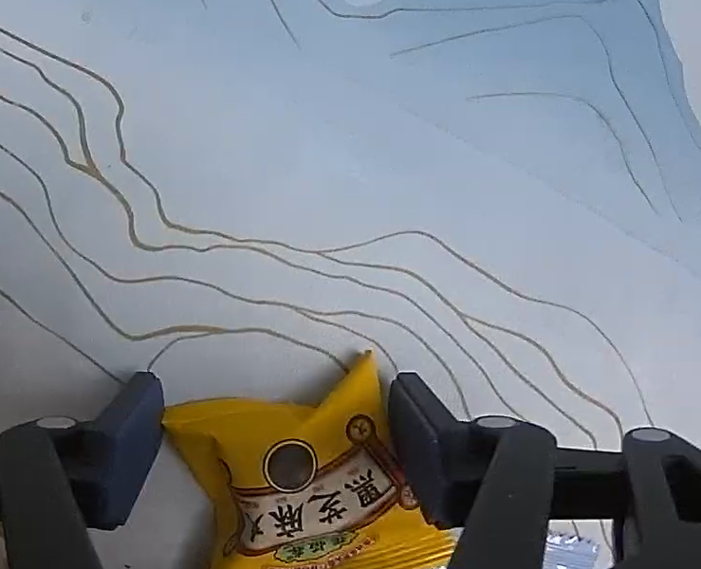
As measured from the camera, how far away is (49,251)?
16.7 centimetres

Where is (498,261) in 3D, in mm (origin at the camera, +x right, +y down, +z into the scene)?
(40, -6, 189)

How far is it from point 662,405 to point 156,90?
0.552 ft

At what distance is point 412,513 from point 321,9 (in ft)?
0.440

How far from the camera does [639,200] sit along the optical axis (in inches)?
7.87

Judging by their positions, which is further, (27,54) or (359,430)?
(27,54)

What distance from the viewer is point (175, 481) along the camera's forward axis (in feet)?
0.545

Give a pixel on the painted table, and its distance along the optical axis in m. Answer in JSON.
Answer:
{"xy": [284, 156], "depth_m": 0.181}

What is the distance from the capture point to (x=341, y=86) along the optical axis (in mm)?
187

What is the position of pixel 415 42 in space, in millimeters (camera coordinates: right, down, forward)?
(19, -68, 192)

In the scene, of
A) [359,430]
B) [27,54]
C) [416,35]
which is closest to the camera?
[359,430]

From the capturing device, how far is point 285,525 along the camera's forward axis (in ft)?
0.464

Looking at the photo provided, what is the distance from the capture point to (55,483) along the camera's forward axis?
0.272ft

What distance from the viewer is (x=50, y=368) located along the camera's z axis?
16.4 centimetres

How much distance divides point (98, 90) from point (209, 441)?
96 mm

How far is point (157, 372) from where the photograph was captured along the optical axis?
0.554 feet

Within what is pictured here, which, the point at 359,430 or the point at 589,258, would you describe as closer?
the point at 359,430

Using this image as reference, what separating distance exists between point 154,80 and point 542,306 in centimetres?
12.1

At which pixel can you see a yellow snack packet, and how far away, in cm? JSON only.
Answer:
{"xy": [311, 498], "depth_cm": 14.3}
